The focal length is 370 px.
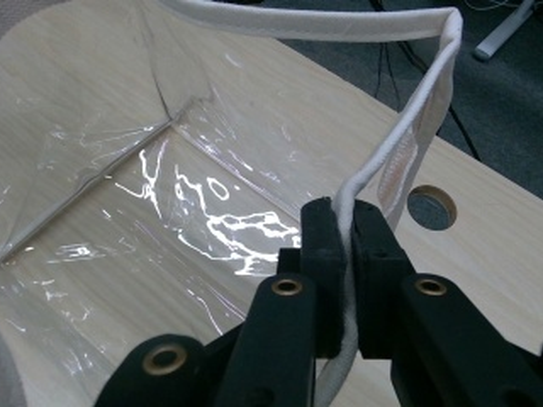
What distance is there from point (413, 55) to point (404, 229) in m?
1.278

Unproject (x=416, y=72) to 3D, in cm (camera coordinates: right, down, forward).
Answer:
(54.3, -49.2, 133.0)

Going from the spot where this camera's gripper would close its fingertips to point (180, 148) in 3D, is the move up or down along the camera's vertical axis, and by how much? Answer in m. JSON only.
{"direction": "up", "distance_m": 0.060}

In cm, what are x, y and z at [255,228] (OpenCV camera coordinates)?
(-1.3, 2.2, 32.7)

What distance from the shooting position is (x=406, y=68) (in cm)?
133.7

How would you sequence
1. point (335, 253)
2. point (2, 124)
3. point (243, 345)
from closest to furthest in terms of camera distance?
point (243, 345) < point (335, 253) < point (2, 124)

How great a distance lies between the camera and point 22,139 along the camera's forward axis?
0.365 meters

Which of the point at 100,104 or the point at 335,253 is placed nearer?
the point at 335,253

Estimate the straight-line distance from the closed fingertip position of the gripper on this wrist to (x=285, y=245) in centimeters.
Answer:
21.1

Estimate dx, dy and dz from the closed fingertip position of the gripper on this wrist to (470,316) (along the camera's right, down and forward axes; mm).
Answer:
(14, 12, -53)

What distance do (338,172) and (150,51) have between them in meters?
0.257

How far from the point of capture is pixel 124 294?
0.297m

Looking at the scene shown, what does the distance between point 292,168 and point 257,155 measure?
0.124 ft

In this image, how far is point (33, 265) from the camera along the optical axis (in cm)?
30.6

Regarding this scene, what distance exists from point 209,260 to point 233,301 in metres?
0.040

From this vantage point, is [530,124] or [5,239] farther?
[530,124]

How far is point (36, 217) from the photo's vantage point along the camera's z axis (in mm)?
326

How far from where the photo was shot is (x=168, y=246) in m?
0.316

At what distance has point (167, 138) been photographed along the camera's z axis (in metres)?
0.371

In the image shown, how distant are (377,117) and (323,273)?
0.353 metres

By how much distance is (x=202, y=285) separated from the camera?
0.986ft

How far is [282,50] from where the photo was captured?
44.3 centimetres

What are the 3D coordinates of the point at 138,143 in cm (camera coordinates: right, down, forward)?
(-12.7, -5.8, 36.7)

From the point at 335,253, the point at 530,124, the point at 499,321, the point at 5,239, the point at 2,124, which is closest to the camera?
the point at 335,253

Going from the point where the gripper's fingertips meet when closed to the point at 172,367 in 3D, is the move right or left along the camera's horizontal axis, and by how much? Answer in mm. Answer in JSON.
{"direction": "left", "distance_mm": 34}

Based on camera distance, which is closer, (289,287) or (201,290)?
(289,287)

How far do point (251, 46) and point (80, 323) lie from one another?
0.338m
